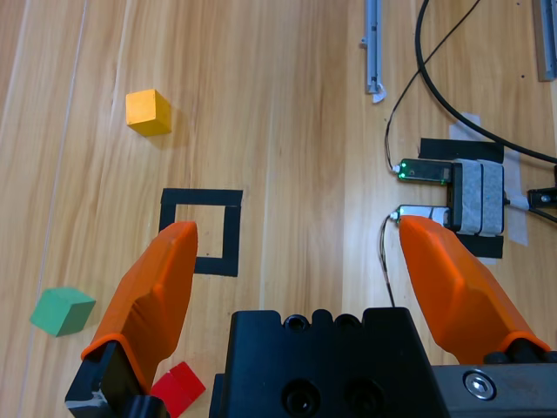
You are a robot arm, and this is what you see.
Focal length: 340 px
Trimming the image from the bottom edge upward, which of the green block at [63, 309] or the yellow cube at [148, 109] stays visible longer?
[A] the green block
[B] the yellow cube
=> B
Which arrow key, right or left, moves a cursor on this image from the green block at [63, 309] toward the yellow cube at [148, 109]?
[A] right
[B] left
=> A
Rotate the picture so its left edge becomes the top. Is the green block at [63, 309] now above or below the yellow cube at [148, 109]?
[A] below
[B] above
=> B
